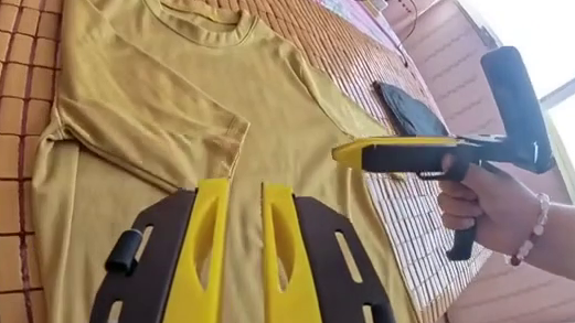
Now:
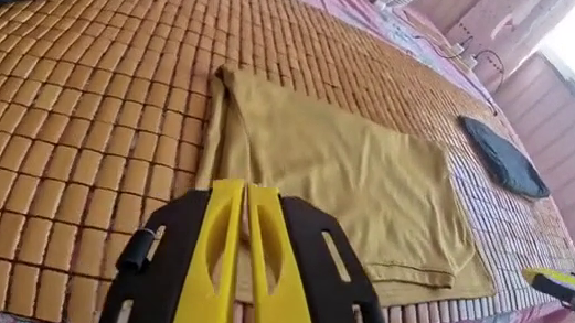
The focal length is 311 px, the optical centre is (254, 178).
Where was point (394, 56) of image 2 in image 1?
[301, 8]
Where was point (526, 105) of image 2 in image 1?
[433, 48]
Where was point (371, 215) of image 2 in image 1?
hidden
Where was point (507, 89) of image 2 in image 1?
[414, 31]
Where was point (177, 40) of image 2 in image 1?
out of view
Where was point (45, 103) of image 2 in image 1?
out of view
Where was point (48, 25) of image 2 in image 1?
out of view
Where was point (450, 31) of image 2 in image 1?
out of view
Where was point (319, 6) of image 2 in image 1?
out of view
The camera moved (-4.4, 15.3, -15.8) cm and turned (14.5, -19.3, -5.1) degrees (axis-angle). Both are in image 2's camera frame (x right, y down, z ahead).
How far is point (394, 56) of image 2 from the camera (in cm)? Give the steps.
Same point in image 1: (301, 8)
Lens distortion: too large to triangulate
Depth by eye: about 86.3 cm
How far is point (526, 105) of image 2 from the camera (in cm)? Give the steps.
Same point in image 1: (433, 48)
Lens distortion: too large to triangulate
Depth by eye: about 142.8 cm
